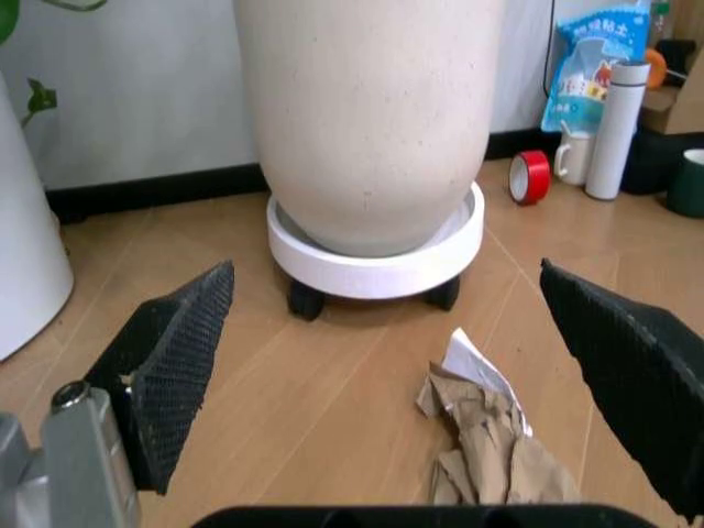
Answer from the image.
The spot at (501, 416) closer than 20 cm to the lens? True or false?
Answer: false
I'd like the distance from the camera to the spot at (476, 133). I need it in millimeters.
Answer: about 486 mm
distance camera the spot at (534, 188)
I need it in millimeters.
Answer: about 792 mm
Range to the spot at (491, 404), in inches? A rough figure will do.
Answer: about 16 in
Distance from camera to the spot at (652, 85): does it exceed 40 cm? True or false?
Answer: true
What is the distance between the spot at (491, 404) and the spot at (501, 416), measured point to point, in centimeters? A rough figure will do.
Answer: about 2 cm
